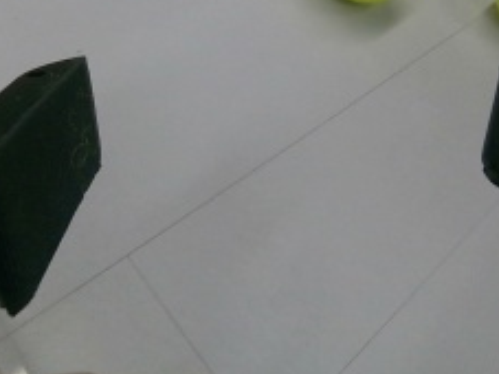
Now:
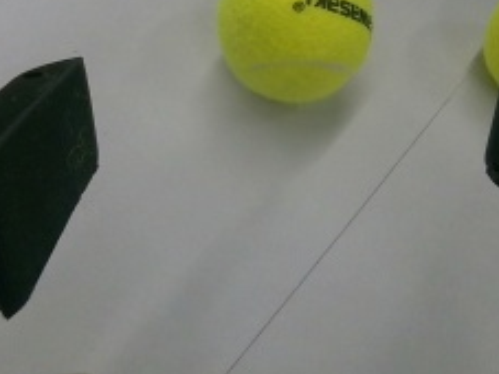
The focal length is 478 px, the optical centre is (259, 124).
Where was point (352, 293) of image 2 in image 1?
[394, 108]
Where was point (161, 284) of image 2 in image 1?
[274, 81]
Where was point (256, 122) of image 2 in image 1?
[335, 13]
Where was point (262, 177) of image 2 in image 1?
[338, 41]
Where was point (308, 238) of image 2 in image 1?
[367, 77]
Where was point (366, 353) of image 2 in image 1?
[401, 138]
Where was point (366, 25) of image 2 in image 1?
out of view
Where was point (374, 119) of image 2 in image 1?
[415, 26]
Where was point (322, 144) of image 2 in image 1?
[378, 32]
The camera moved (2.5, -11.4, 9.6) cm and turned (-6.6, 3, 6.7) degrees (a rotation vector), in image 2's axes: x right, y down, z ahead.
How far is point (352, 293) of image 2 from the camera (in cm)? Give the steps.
Match in image 1: (394, 108)
Lens distortion: small
With the camera's turn undone = (394, 108) rotated by (6.6, -3, -6.7) degrees = (363, 39)
Disparity in y = 39 - 293 = -254 px
Pixels from centre = 39 - 124 = -85 px
Depth = (focal length * move down - pixels from centre * move ahead) / disparity = (478 * (-11.4) - (-85) * 9.6) / (-254) = (-5449.2 - (-816)) / (-254) = -4633.2 / (-254) = 18.2 cm
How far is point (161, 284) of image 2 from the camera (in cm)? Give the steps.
Match in image 1: (274, 81)
Lens distortion: small
With the camera's turn undone = (274, 81) rotated by (6.6, -3, -6.7) degrees = (241, 25)
Disparity in y = 25 - 284 = -259 px
Pixels from centre = 25 - 124 = -99 px
Depth = (focal length * move down - pixels from centre * move ahead) / disparity = (478 * (-11.4) - (-99) * 9.6) / (-259) = (-5449.2 - (-950.4)) / (-259) = -4498.8 / (-259) = 17.4 cm
